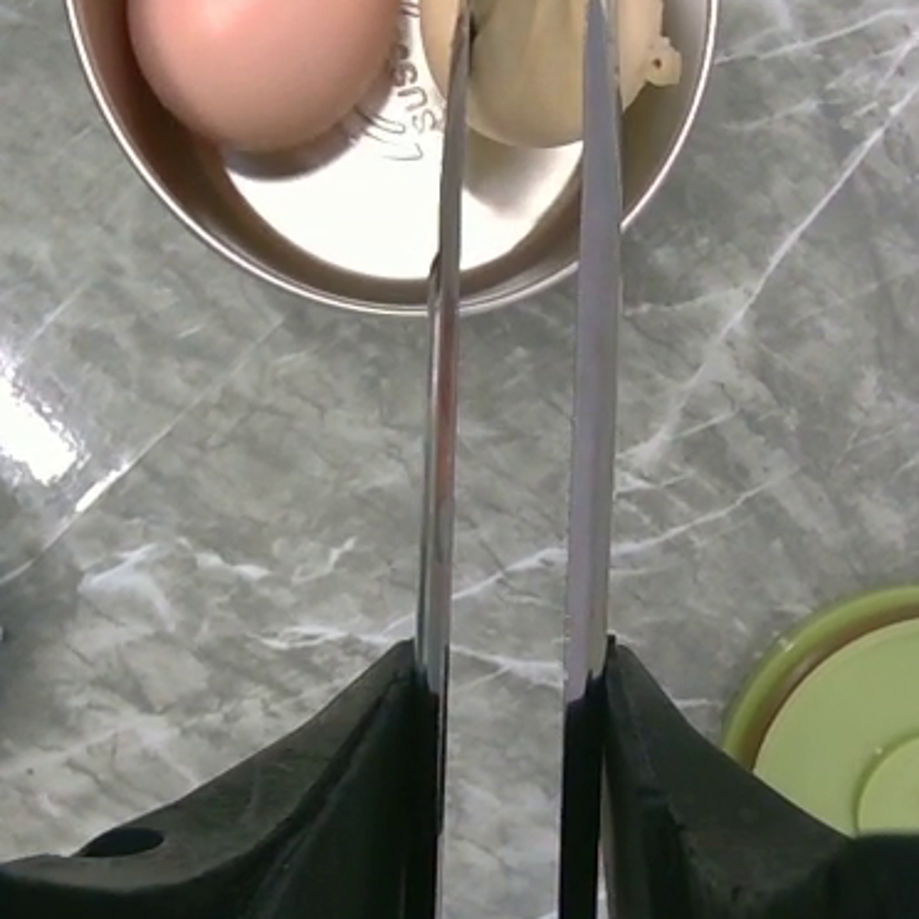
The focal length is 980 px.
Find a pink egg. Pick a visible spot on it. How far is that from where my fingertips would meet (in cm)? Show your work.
Where the fingertips would meet: pixel (509, 666), depth ≈ 14.9 cm
Pink egg: pixel (260, 50), depth ≈ 18.4 cm
Forward = object depth - fingertip depth = 18.4 - 14.9 = 3.5 cm
Right of the fingertips ≈ -4.9 cm
Down from the fingertips ≈ -11.3 cm
Total distance = √(forward² + right² + down²) = √(3.5² + (-4.9)² + (-11.3)²) = 12.8 cm
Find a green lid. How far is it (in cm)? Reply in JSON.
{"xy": [912, 710], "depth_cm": 28.3}
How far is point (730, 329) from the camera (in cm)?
25.9
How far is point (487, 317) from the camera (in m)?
0.249
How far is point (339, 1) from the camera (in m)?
0.189
